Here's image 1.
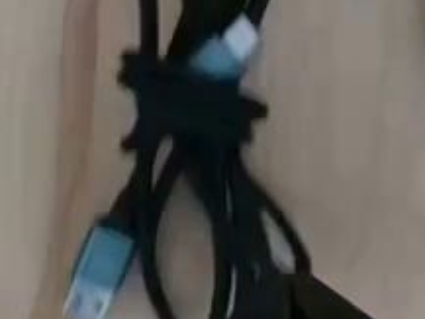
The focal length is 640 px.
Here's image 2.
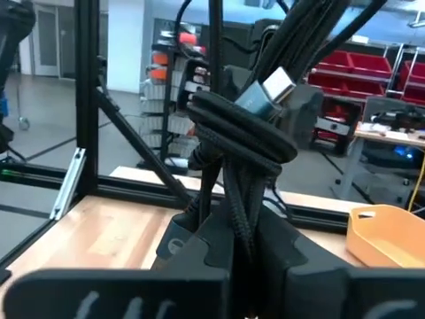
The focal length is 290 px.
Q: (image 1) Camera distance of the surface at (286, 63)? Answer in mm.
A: 174
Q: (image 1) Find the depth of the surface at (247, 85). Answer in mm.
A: 174
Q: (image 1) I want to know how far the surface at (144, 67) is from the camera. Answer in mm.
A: 166
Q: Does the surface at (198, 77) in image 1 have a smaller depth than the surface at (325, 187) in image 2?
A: Yes.
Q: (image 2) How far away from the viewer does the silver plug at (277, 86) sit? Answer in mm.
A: 82
